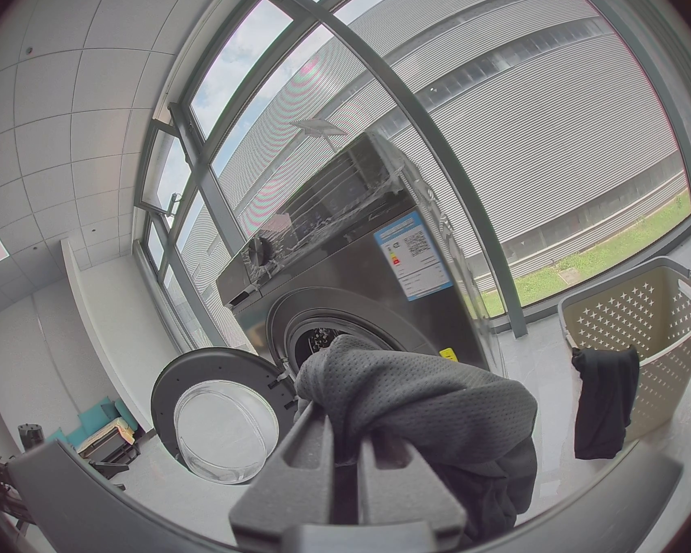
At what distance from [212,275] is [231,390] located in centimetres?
194.8

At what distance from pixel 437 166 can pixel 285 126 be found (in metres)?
0.915

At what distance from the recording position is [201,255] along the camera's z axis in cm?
199.6

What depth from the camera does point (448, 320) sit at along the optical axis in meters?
0.277

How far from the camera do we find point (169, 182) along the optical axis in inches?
73.12

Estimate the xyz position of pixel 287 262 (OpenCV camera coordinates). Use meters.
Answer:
(-0.104, -0.026, 0.373)

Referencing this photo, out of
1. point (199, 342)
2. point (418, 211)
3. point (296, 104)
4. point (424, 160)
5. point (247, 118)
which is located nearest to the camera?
point (418, 211)

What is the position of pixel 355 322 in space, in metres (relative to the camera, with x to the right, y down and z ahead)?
(0.018, 0.083, 0.372)

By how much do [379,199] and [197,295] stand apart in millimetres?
2837

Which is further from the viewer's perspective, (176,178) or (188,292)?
(188,292)

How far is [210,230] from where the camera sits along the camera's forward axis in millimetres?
1752

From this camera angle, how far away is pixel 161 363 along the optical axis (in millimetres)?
2587

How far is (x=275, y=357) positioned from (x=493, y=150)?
1160 mm

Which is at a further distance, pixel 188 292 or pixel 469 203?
pixel 188 292

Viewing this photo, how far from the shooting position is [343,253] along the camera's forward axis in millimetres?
318

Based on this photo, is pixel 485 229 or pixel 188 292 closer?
pixel 485 229

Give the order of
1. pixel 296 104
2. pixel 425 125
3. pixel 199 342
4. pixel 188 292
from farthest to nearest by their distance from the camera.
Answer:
pixel 199 342
pixel 188 292
pixel 296 104
pixel 425 125

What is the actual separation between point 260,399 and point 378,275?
0.466 meters

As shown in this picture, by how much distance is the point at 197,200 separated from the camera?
172.0cm

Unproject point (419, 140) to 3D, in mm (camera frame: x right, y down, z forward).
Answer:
(324, -590, 793)

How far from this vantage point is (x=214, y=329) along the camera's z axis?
235.3cm

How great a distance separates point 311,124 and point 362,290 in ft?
3.648

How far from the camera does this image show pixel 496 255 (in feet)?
2.425
